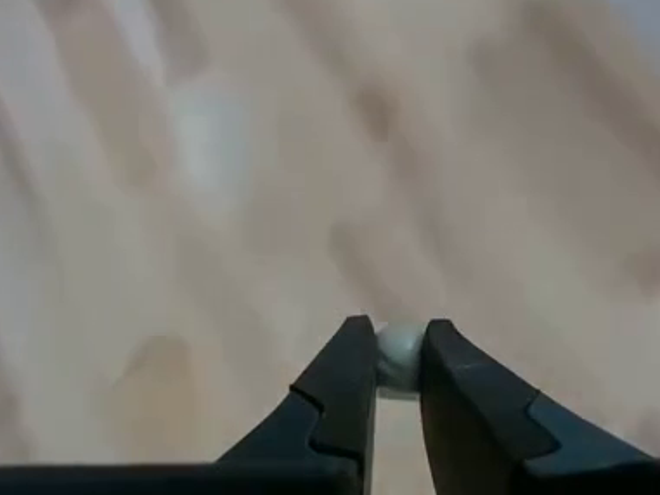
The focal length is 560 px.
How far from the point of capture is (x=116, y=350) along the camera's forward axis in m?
0.293

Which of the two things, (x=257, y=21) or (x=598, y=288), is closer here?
(x=598, y=288)

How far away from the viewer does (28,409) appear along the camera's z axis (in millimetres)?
291

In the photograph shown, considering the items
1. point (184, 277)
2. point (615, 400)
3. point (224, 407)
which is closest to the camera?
point (615, 400)

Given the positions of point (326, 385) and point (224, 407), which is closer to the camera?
point (326, 385)

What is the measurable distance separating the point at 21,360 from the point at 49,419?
0.036 meters

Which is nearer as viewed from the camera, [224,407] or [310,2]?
[224,407]

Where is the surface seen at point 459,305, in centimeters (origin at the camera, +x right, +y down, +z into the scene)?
(6.3, 2.8, 27.1)

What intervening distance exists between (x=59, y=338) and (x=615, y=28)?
342 mm

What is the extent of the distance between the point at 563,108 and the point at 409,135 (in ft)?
0.272

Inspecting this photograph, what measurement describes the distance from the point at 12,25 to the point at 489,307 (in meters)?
0.346

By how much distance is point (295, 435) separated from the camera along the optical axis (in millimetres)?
64

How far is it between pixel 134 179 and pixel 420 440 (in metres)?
0.208

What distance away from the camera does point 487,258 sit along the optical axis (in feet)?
0.906

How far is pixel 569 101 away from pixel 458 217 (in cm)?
8.8

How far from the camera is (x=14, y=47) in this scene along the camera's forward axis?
367 mm

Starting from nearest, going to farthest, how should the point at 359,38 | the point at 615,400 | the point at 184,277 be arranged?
1. the point at 615,400
2. the point at 184,277
3. the point at 359,38

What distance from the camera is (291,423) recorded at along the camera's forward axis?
0.219ft

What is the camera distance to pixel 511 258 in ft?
0.900

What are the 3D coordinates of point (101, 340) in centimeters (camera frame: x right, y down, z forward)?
(-11.8, 4.8, 29.6)

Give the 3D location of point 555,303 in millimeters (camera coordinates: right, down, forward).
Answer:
(108, 27, 264)

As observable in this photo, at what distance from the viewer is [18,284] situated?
314mm

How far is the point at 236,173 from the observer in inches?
12.34
